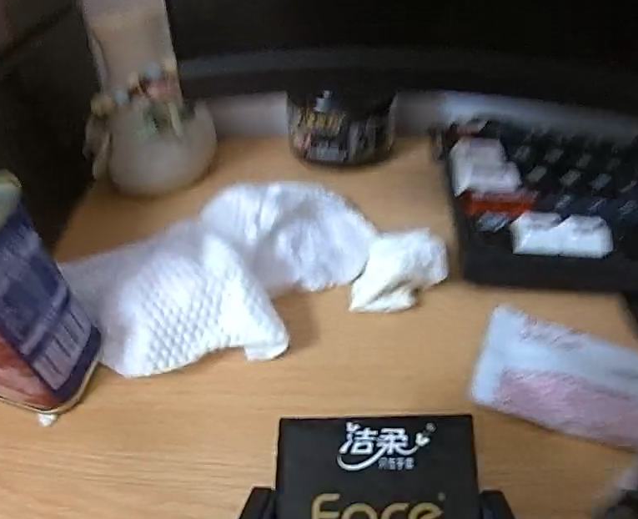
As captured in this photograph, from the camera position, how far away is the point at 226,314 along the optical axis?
0.199 meters

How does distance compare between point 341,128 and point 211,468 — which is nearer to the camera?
point 211,468

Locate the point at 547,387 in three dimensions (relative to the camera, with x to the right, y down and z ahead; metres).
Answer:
(0.088, 0.047, 0.178)

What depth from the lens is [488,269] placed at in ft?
0.717

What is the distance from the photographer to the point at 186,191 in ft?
0.990

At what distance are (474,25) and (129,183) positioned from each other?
0.720 ft

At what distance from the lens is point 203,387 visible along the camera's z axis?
0.197 m

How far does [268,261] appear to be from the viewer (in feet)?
0.774

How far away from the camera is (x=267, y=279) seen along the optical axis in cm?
22.9

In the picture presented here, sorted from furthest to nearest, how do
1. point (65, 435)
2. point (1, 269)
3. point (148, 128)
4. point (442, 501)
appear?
point (148, 128), point (65, 435), point (1, 269), point (442, 501)

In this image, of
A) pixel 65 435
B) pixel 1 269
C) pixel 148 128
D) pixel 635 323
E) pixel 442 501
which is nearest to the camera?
pixel 442 501

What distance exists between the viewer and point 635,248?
215mm

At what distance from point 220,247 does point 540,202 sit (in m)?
0.151

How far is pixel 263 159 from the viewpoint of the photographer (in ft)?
1.050

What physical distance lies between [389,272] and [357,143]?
4.28 inches

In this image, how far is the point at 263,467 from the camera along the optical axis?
17.0 cm

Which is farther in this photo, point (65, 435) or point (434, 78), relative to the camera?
point (65, 435)

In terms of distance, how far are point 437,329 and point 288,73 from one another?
120 mm

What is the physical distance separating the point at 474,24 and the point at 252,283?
12.6 cm

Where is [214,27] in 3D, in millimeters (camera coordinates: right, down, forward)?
(-34, -75, 150)

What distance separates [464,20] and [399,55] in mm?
24

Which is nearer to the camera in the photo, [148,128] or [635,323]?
[635,323]

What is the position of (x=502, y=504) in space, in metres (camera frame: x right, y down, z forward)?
(0.039, 0.052, 0.095)
